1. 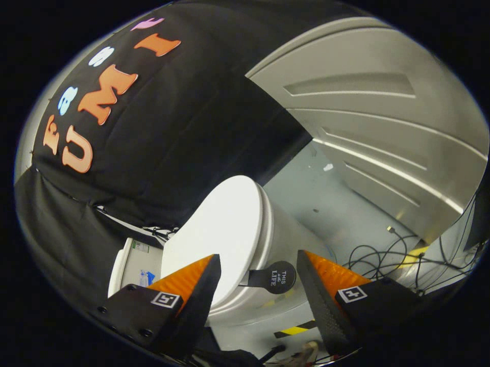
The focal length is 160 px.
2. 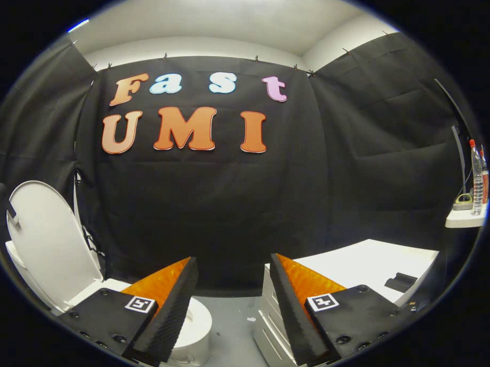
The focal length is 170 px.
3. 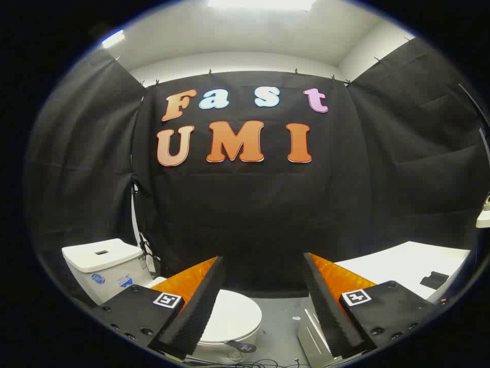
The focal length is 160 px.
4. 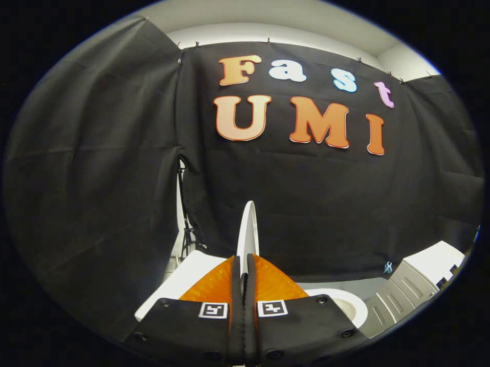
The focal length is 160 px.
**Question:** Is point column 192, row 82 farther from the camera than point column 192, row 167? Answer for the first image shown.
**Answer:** No

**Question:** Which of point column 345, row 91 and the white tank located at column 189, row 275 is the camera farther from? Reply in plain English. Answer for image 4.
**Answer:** As for point column 345, row 91 and the white tank located at column 189, row 275, the farther away is point column 345, row 91.

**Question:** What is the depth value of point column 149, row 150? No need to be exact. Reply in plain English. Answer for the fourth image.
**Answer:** Point column 149, row 150 is at a depth of 75 cm.

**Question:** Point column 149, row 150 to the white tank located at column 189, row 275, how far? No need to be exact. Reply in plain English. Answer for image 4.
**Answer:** Straight-line distance, point column 149, row 150 to the white tank located at column 189, row 275: 71 cm.

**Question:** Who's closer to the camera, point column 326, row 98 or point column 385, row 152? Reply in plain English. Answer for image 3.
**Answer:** Of the two, point column 326, row 98 and point column 385, row 152, the one nearest the camera is point column 385, row 152.

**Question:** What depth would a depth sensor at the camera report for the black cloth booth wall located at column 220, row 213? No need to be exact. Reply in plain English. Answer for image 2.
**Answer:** The black cloth booth wall located at column 220, row 213 sits 114 cm from the camera.

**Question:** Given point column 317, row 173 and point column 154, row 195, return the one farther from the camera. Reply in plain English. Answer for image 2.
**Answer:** Given point column 317, row 173 and point column 154, row 195, the farther one from the lens is point column 317, row 173.

